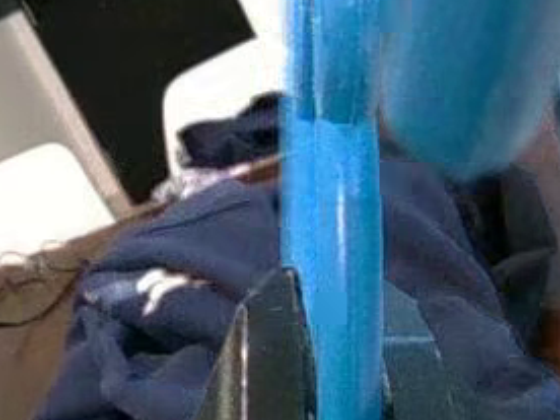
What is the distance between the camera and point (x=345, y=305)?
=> 7.6cm.
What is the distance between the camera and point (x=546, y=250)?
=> 38.1cm.
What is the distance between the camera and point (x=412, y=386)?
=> 8.1cm.
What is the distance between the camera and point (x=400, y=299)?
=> 9.6cm.
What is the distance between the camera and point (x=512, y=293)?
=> 36.6cm.
